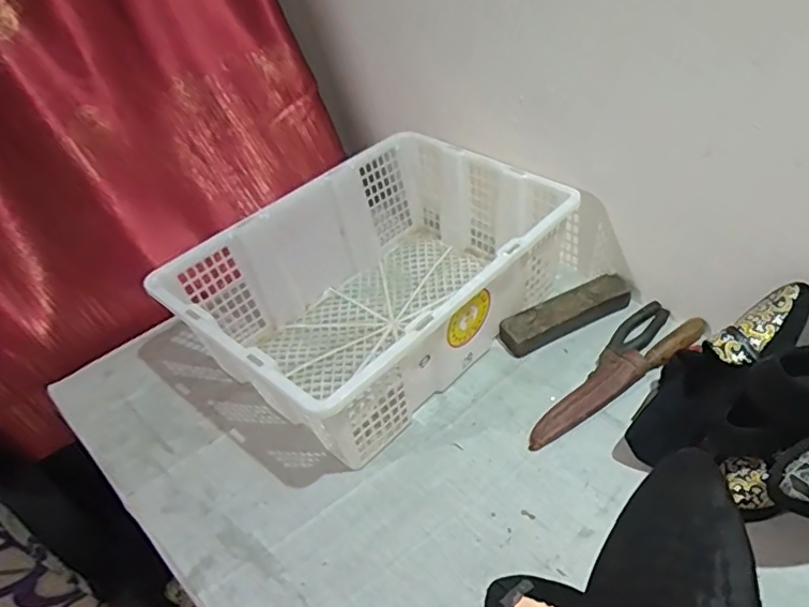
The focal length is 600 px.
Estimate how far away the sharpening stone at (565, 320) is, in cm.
87.1
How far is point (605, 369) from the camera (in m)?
0.792
